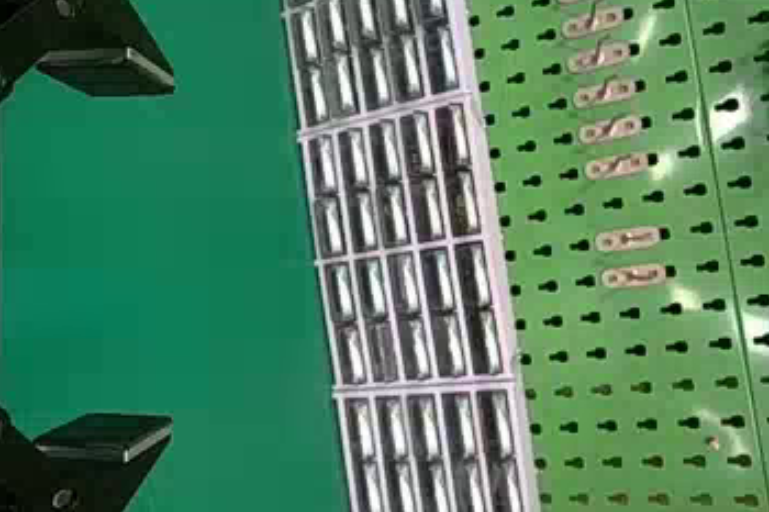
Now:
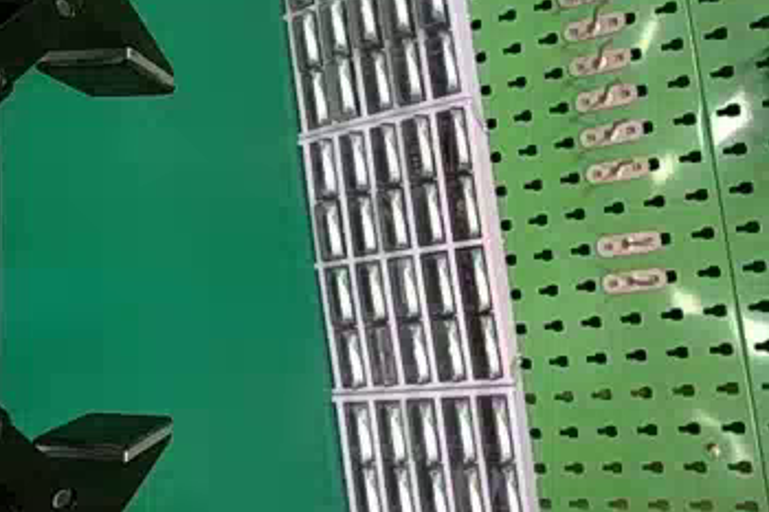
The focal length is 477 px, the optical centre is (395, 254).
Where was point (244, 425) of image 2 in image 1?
[246, 421]
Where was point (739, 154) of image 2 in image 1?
[737, 149]
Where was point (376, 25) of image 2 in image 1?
[375, 21]
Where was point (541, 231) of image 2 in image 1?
[540, 227]
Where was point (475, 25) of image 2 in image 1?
[473, 21]
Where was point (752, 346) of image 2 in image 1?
[751, 340]
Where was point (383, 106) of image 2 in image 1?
[382, 103]
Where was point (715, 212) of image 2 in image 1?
[713, 206]
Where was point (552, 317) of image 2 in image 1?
[551, 312]
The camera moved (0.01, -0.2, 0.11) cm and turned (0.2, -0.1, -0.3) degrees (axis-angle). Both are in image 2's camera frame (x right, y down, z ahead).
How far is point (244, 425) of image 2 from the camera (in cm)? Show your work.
In image 1: (246, 421)
Lens distortion: small
With the camera's turn undone = (246, 421) rotated by (-0.2, 0.1, 0.3) degrees = (246, 422)
Disparity in y = 422 − 425 = -3 px, too small to triangulate
Depth ≈ 44.8 cm
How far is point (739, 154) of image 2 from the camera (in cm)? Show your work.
In image 1: (737, 149)
Lens distortion: small
With the camera's turn undone = (737, 149) rotated by (-0.2, 0.1, 0.3) degrees = (739, 152)
Disparity in y = 152 − 154 = -2 px, too small to triangulate
Depth ≈ 59.6 cm
